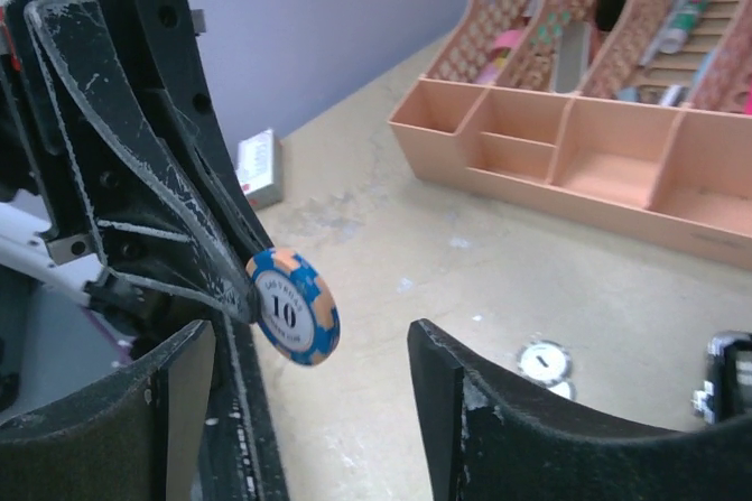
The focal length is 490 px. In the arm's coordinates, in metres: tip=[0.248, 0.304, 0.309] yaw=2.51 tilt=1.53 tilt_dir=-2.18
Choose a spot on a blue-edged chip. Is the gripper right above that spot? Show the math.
Blue-edged chip: at (298, 322)
Where the gripper would land: (310, 326)
Gap right in the image ≈ -0.002 m
Gap up in the image ≈ 0.001 m
Image right, in the arm's axes = (cos(yaw), sin(yaw)) = (cos(2.51), sin(2.51)) = (-0.807, 0.590)
Image up, in the arm's axes = (-sin(yaw), cos(yaw)) = (-0.590, -0.807)
Move = gap right × image right + gap up × image up = -0.002 × (-0.807, 0.590) + 0.001 × (-0.590, -0.807) = (0.001, -0.002) m
Goal = tip + move = (0.248, 0.304) + (0.001, -0.002) = (0.249, 0.302) m
Distance to move = √(0.001² + (-0.002)²) = 0.002 m
Lined up (within 0.02 m)? 0.002 < 0.02, so yes
